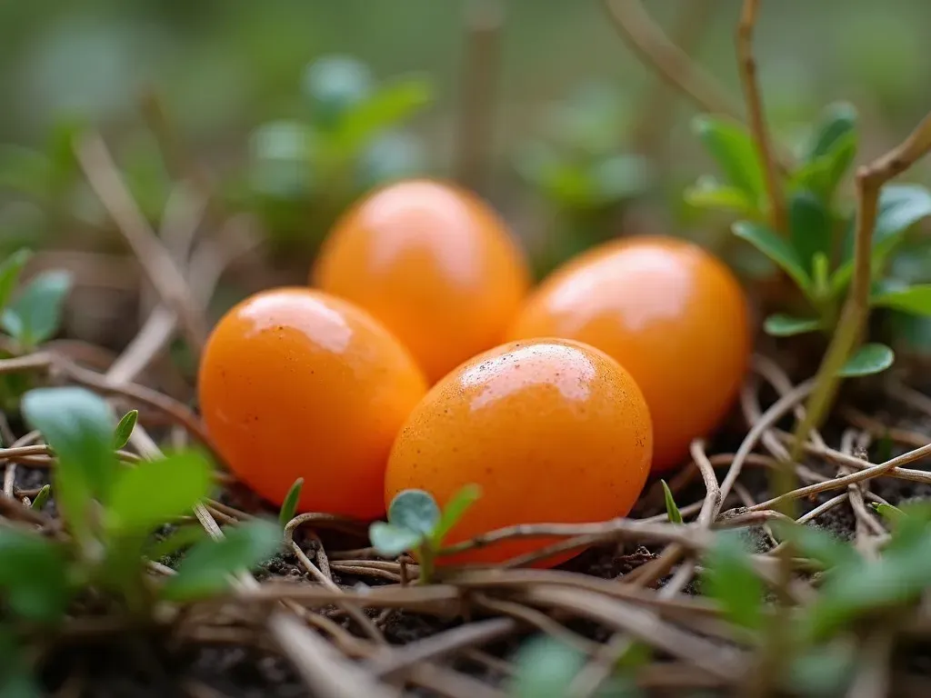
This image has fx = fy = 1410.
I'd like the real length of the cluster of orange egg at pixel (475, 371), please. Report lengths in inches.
2.1 inches
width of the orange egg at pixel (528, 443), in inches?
0.8 inches
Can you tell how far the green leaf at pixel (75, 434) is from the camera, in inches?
4.5 inches
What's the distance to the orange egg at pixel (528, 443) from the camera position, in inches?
5.0 inches
